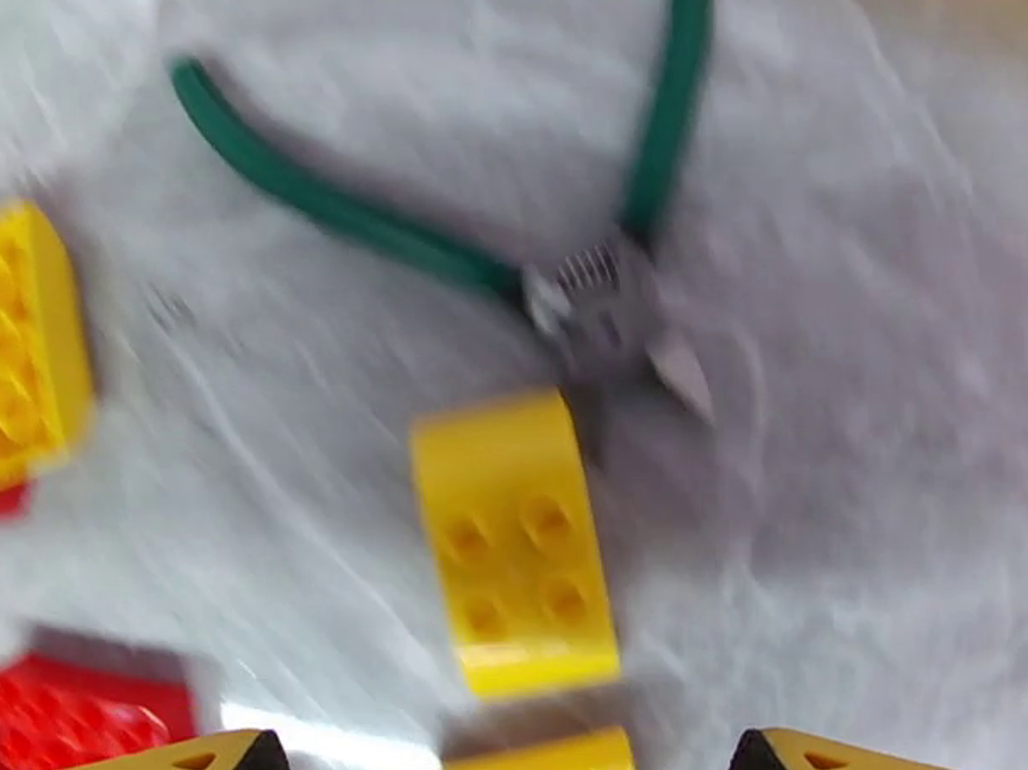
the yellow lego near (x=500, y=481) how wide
Somewhere near 3.0 centimetres.
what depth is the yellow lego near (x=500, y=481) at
Estimated at 13.6 centimetres.
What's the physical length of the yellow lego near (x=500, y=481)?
It's 6.0 centimetres long.
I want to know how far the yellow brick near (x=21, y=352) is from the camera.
Roughly 14.0 centimetres.
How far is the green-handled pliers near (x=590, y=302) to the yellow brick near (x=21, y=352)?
~13.2 centimetres
